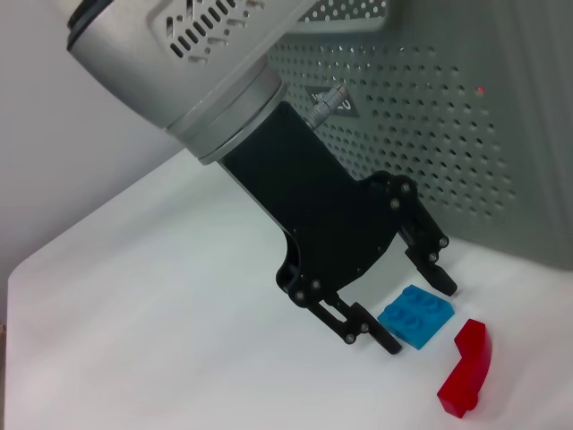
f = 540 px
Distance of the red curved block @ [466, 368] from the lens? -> ~26.8 centimeters
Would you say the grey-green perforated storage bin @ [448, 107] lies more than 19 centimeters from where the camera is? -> yes
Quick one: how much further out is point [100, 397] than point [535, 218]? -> ~12.8 centimeters
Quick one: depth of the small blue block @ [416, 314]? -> ~31.1 centimeters
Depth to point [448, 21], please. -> ~22.8 centimeters
